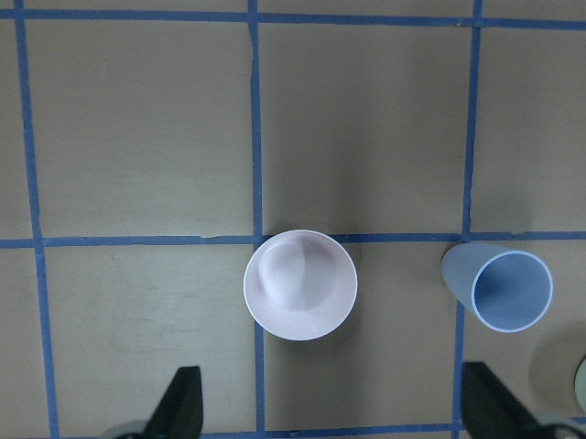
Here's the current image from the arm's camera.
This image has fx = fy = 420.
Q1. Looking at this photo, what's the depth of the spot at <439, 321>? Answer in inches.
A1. It's roughly 19.9in from the lens.

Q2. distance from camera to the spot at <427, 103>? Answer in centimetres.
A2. Roughly 47.1cm from the viewpoint.

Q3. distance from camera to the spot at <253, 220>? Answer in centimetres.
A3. Somewhere near 47.6cm.

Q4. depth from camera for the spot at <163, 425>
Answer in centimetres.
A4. Its depth is about 11.0cm.

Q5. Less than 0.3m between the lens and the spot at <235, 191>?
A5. no

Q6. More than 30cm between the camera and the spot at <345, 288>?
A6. yes

